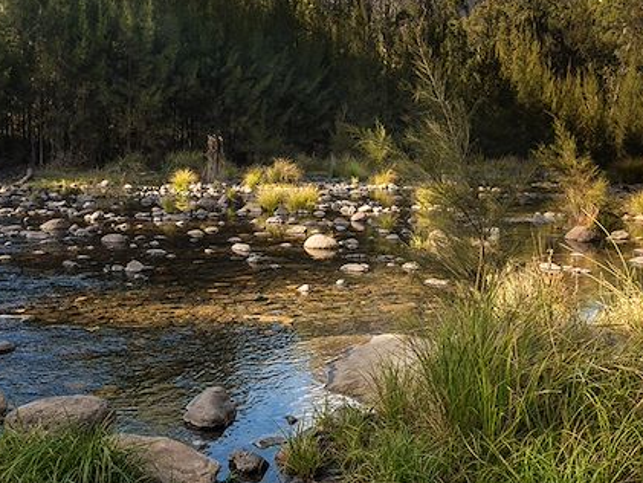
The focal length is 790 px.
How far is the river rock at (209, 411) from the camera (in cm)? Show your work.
Opposite edges: (183, 412), (236, 411)
Actual size ≈ 33.2 cm
Apparent size = √((236 − 183)² + (412 − 411)²) = 53 px
Depth = focal length × actual size ÷ apparent size = 790 × 33.2 ÷ 53 = 494.9 cm
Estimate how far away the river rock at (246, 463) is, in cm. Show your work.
Opposite edges: (228, 464), (268, 464)
Actual size ≈ 21.6 cm
Apparent size = 268 − 228 = 40 px
Depth = focal length × actual size ÷ apparent size = 790 × 21.6 ÷ 40 = 426.6 cm
